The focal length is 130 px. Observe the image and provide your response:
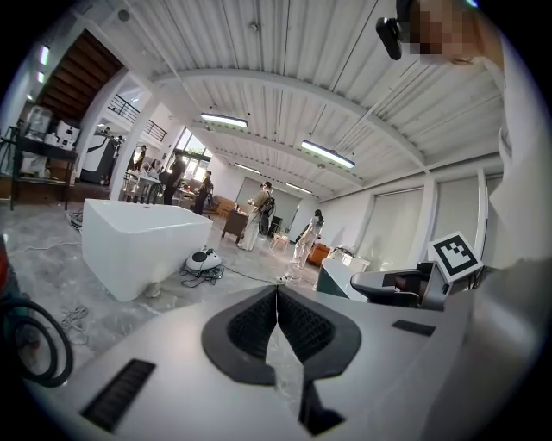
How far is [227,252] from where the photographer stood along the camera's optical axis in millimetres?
2419

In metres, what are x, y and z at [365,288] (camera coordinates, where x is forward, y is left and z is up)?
(0.160, -0.136, -0.099)

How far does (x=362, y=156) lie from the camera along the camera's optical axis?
7.747 ft

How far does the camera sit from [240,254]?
2.621m

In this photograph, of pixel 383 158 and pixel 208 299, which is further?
pixel 383 158

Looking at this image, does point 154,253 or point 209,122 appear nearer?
point 154,253

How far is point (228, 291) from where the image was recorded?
4.374ft

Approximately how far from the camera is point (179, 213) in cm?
175.3

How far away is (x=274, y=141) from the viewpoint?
124.52 inches

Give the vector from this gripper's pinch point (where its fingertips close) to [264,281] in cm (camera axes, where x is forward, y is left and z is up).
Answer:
(179.6, 16.3, -84.5)

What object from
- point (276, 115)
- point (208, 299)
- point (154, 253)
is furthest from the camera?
point (276, 115)

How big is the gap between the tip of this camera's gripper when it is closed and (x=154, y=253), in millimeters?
1226

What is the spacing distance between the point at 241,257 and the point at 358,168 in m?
3.513

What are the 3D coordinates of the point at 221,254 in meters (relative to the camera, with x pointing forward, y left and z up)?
(2.218, 0.955, -0.569)

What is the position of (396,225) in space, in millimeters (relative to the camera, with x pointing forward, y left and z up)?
(2171, -2575, -48)

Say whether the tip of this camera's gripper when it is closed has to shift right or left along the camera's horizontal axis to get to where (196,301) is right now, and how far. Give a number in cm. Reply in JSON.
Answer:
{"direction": "left", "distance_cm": 72.8}

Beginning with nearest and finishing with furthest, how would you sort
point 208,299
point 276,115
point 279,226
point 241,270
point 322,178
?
point 208,299 < point 241,270 < point 276,115 < point 322,178 < point 279,226

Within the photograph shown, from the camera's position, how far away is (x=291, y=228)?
17.525 feet

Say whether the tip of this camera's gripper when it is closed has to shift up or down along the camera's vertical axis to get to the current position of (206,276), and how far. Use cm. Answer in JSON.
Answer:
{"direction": "down", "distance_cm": 58.5}

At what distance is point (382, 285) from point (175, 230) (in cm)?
139.4

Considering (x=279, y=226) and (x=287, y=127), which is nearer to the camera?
(x=287, y=127)

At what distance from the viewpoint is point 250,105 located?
207.8cm

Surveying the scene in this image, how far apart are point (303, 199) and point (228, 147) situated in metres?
3.653

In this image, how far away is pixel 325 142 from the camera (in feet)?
8.184

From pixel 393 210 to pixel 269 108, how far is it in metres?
3.410

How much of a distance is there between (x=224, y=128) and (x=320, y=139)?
8.689 feet

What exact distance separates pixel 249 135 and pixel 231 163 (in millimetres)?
2236
